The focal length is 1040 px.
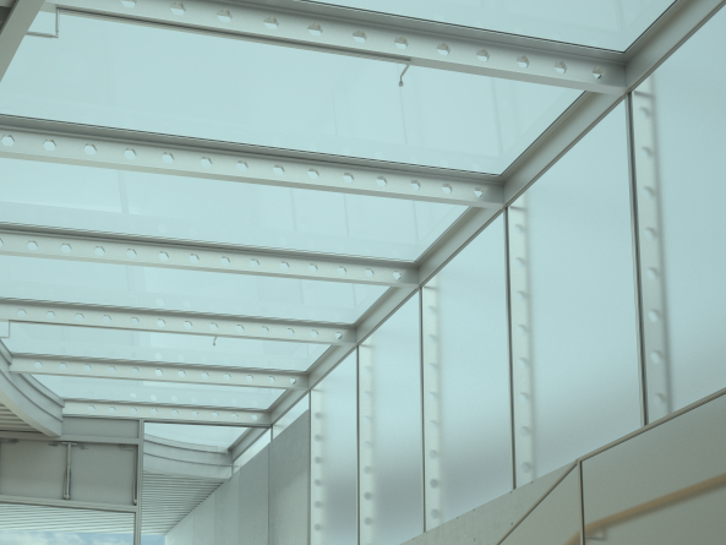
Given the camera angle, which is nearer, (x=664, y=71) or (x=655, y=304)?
(x=655, y=304)

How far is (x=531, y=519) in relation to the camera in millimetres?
5226

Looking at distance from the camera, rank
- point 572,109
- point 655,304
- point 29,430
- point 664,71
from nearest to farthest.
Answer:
point 655,304 < point 664,71 < point 572,109 < point 29,430

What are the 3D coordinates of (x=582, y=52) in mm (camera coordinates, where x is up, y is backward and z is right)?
(1423, -8142, 1486)

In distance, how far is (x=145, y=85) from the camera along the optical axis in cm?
796

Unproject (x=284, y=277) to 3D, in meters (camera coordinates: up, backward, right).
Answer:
(-0.05, -10.62, -0.77)

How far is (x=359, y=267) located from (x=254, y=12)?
4.01 meters

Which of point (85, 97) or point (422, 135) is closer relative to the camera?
point (85, 97)

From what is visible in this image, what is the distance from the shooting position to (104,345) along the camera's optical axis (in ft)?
41.3

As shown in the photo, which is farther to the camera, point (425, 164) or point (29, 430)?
point (29, 430)

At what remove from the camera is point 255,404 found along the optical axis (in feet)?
49.8

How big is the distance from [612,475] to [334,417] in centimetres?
838

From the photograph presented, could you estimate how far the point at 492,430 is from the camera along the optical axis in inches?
358

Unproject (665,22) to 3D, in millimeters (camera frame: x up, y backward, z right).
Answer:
(1548, -7940, 1978)

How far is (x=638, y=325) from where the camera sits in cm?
748

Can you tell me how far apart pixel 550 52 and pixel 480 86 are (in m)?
0.57

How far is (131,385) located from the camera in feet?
46.0

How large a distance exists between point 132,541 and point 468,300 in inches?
258

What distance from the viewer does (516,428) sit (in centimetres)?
874

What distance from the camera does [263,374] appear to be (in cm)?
1383

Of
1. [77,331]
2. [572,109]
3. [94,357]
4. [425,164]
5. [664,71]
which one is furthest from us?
[94,357]

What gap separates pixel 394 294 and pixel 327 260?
45.2 inches

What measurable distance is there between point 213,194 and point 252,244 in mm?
1048
